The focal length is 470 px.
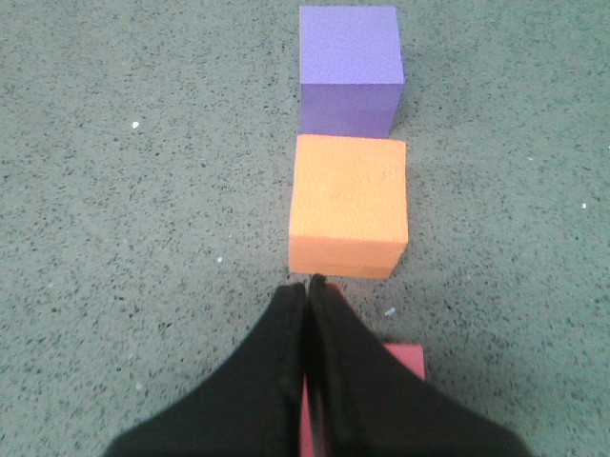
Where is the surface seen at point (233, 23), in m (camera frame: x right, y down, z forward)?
(-0.058, -0.146, 0.372)

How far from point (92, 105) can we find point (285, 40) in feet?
0.493

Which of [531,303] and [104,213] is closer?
[531,303]

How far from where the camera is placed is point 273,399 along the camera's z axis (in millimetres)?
69

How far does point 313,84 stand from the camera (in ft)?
0.892

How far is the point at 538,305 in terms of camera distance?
0.912ft

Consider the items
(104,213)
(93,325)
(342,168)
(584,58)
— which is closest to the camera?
(342,168)

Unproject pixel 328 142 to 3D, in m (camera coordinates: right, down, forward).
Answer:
(0.012, -0.035, 0.252)

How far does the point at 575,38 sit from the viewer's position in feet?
1.209

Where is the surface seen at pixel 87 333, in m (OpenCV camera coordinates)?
(-0.124, 0.072, 0.268)

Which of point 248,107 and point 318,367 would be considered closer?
point 318,367

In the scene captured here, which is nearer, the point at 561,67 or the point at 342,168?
the point at 342,168

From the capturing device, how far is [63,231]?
29.5 centimetres

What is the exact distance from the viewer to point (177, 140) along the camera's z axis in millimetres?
325

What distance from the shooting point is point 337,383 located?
0.075 metres

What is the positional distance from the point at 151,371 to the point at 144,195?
11.1 centimetres

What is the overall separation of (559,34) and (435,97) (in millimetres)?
121

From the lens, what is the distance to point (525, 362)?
0.264 meters

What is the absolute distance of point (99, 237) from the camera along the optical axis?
0.293 metres

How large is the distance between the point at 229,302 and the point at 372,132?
145 mm

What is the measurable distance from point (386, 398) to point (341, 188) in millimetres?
176

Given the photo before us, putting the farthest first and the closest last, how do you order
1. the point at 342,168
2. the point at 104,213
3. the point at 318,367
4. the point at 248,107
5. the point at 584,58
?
the point at 584,58 > the point at 248,107 > the point at 104,213 > the point at 342,168 > the point at 318,367

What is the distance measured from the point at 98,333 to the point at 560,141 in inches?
12.73
